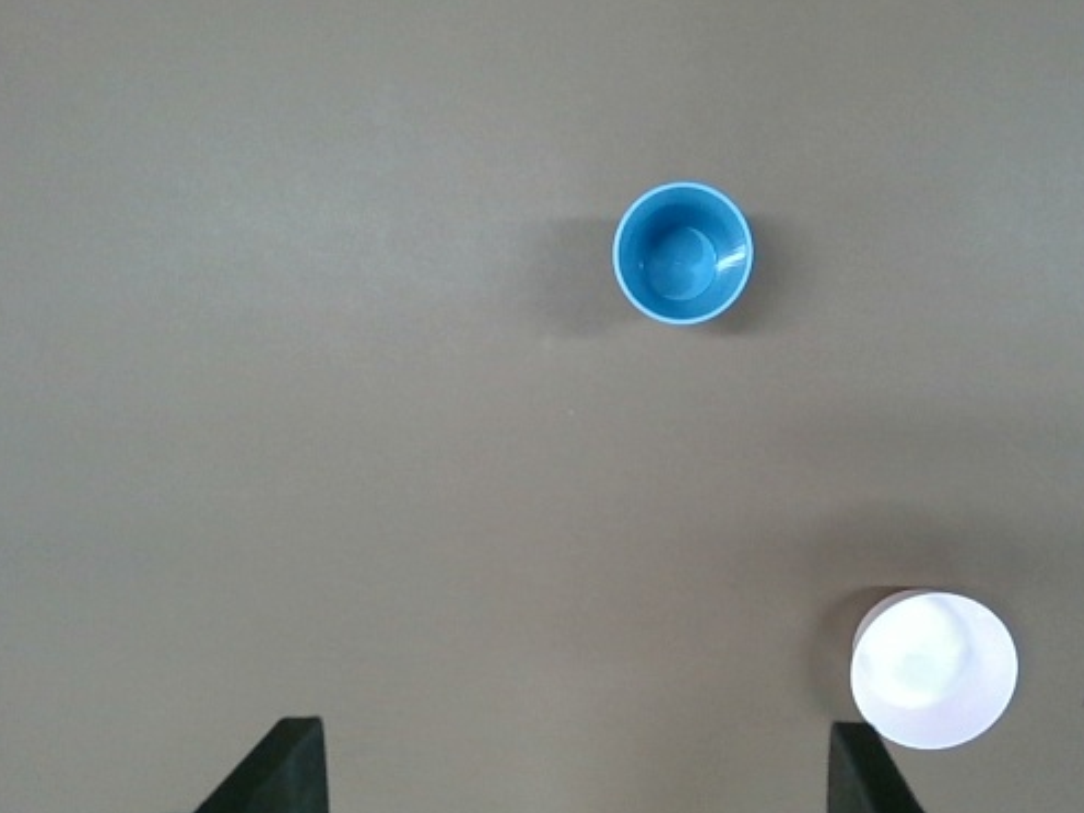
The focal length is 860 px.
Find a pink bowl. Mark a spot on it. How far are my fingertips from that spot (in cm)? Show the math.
Where the fingertips would meet: pixel (576, 773), depth ≈ 16.4 cm
Pink bowl: pixel (935, 668), depth ≈ 62.9 cm
Ahead = object depth − fingertip depth = 62.9 − 16.4 = 46.5 cm
Right of the fingertips ≈ 23.6 cm
Down from the fingertips ≈ 9.9 cm
Distance = √(ahead² + right² + down²) = √(46.5² + 23.6² + 9.9²) = 53.1 cm
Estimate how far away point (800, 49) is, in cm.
58.2
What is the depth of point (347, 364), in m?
0.626
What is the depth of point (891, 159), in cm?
59.1
